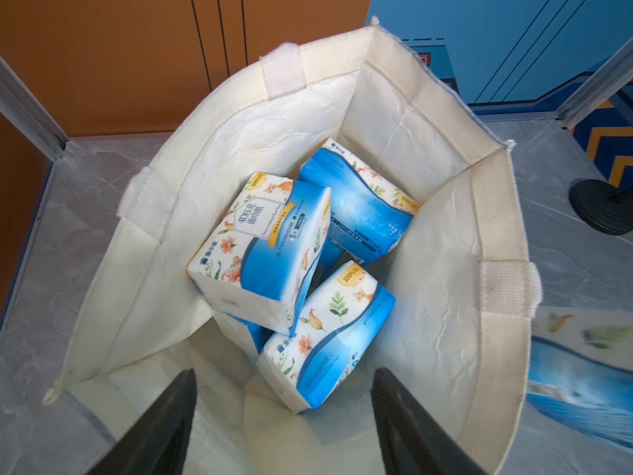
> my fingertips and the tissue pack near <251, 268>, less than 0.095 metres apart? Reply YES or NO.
NO.
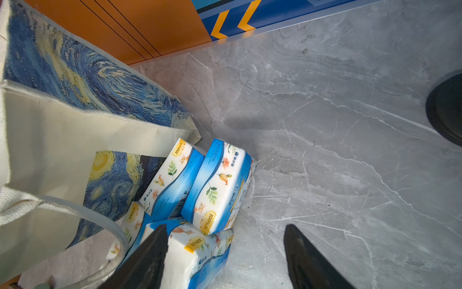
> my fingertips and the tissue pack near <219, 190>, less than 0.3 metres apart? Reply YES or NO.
YES.
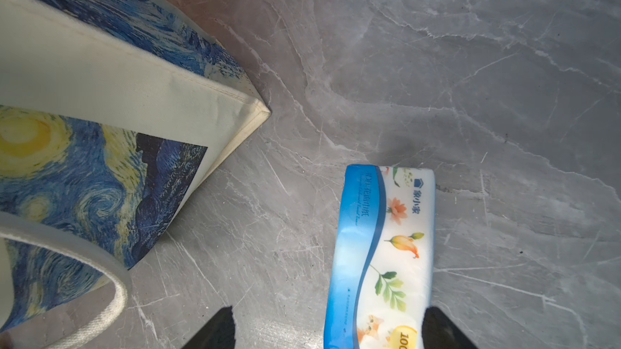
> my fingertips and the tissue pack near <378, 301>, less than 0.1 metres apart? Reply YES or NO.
YES.
